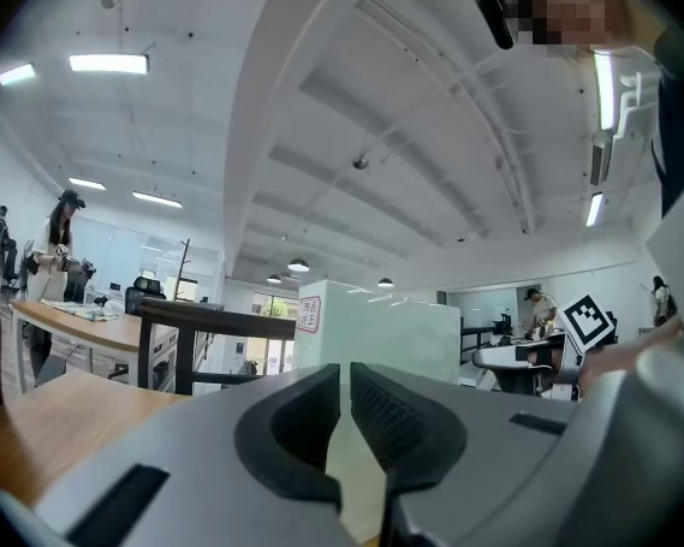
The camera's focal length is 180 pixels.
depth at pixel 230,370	6.3 metres
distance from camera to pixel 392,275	7.2 metres
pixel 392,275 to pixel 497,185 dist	5.0 metres
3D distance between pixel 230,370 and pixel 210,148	7.7 metres
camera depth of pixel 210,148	2.6 metres
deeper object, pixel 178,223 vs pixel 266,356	pixel 266,356
